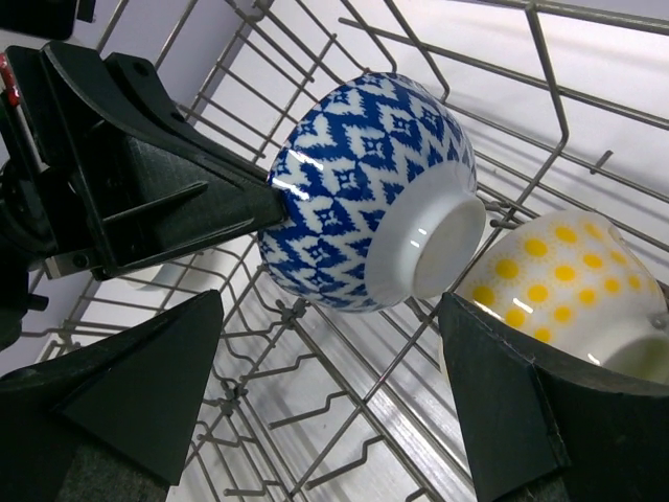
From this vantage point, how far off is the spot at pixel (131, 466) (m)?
0.087 m
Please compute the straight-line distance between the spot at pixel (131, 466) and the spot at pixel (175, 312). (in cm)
4.1 cm
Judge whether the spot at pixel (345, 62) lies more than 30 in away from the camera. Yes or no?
no
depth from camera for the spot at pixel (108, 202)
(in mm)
175 mm
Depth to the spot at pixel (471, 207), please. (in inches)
6.3 in
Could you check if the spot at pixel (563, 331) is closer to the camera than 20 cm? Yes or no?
yes
